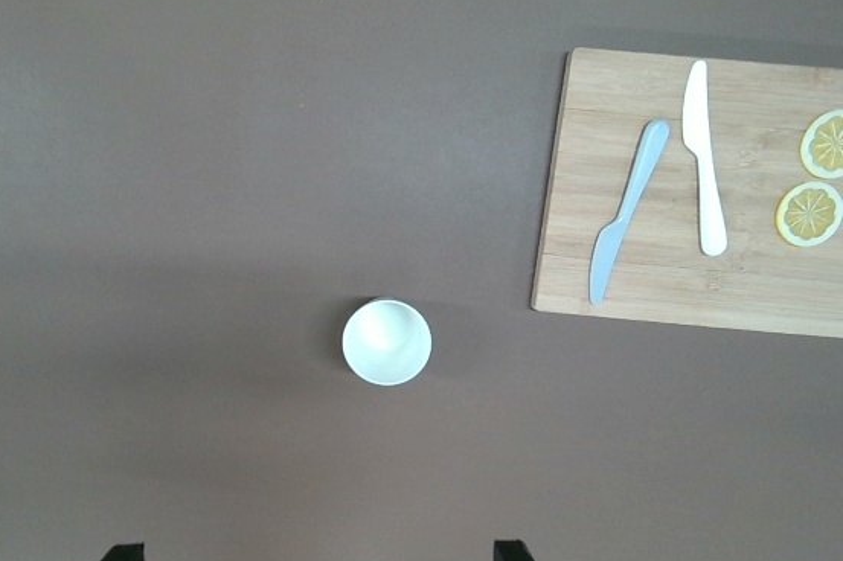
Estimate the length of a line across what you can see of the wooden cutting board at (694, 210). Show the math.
True span ≈ 23.9 cm
Opposite edges: (685, 324), (707, 61)
Span in pixels = √((707 - 685)² + (324 - 61)²) = 264 px
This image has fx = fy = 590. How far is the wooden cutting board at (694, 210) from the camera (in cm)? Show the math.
Depth = focal length · true span / span in pixels = 590 · 23.9 / 264 = 53.4 cm
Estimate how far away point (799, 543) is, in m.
0.627
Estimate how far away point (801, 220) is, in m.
0.547
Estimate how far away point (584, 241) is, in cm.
55.5
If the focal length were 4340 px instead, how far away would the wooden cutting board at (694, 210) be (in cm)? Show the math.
Depth = focal length · true span / span in pixels = 4340 · 23.9 / 264 = 392.9 cm
